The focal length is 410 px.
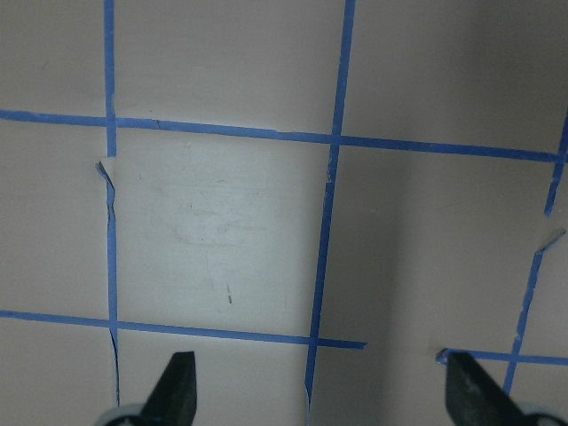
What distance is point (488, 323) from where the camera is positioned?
1.592 feet

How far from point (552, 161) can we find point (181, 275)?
430 millimetres

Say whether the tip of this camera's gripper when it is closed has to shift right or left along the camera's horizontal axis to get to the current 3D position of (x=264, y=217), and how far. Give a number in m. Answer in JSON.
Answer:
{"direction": "left", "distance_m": 0.039}

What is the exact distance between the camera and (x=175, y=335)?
0.497m

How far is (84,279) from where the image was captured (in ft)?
1.583

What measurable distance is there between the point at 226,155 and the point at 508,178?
30.7cm

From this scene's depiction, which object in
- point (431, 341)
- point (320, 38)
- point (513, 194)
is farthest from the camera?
point (431, 341)

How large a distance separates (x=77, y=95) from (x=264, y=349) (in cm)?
35.5

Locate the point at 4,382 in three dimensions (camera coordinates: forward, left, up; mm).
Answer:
(517, 359, -217)

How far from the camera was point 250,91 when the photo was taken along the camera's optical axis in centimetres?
42.9

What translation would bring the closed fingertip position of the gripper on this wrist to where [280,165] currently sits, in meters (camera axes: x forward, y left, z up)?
(0.286, 0.019, 0.109)

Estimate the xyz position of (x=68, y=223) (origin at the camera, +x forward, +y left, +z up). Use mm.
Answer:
(467, 249, -12)

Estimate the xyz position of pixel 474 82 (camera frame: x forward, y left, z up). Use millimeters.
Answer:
(423, -193, 134)

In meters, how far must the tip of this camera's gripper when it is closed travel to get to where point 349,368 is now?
0.372

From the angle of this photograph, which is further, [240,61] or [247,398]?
[247,398]

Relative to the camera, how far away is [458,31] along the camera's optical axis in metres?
0.412

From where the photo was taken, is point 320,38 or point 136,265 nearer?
point 320,38

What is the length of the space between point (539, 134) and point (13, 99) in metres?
0.560

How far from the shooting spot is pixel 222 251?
1.546 feet

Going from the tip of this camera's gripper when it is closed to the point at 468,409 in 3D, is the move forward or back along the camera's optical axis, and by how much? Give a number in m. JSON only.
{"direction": "back", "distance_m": 0.033}

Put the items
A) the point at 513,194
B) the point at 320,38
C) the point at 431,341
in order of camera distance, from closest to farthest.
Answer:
1. the point at 320,38
2. the point at 513,194
3. the point at 431,341

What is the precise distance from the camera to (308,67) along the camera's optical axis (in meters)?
0.422

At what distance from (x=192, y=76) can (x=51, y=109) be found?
157 mm

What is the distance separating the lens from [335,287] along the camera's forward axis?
0.478 metres

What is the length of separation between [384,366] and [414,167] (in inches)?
9.64

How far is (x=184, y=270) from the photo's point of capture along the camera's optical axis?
477 millimetres

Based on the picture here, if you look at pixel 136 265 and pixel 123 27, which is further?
pixel 136 265
